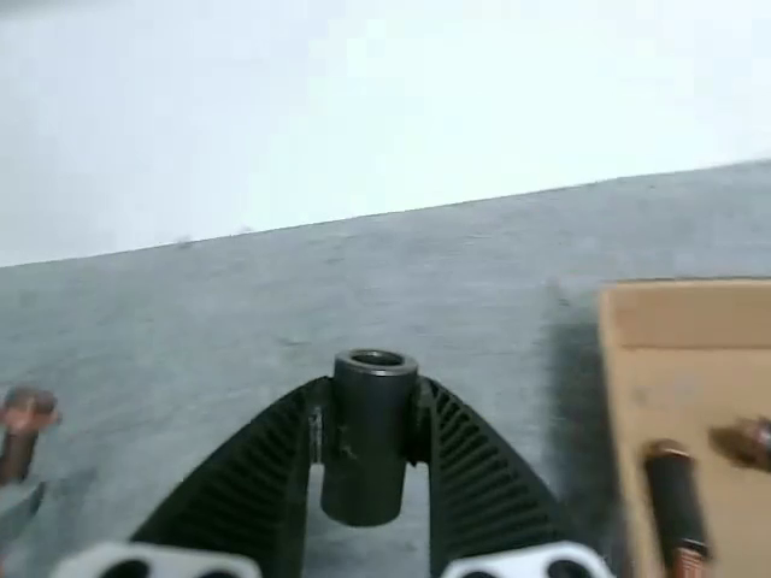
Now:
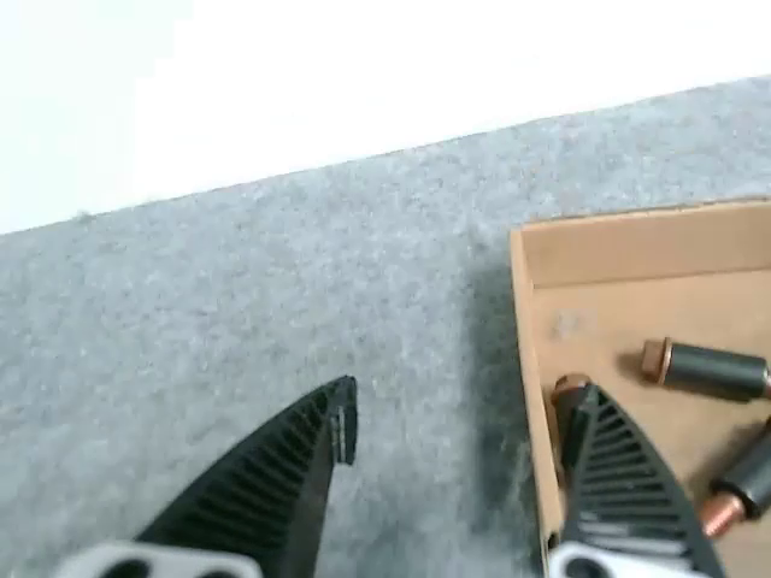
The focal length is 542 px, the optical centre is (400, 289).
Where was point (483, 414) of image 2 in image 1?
[568, 472]
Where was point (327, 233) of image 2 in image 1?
[409, 275]
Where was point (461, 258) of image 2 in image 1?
[543, 311]
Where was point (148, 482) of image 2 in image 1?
hidden
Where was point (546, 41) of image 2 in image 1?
[640, 103]
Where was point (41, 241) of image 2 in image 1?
[142, 262]
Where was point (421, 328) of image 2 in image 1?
[500, 378]
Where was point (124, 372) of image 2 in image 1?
[211, 393]
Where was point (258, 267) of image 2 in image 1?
[341, 304]
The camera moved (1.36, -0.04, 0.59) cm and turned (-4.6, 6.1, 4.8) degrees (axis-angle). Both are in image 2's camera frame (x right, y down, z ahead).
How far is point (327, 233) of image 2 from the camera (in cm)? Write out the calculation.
Same point in image 1: (409, 275)
Lens distortion: small
With the camera's turn undone = (409, 275) rotated by (4.6, -6.1, -4.8) degrees = (348, 233)
Disparity in x = 348 - 327 = 21 px
Pixels from centre = 348 - 400 = -52 px
Depth = (focal length * move right - pixels from centre * move ahead) / disparity = (542 * 1.36 - (-52) * 0.59) / 21 = (737.12 - (-30.68)) / 21 = 767.8 / 21 = 36.6 cm
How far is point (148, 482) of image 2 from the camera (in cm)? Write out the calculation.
Same point in image 1: hidden, so can't triangulate
Depth by eye: about 23.7 cm
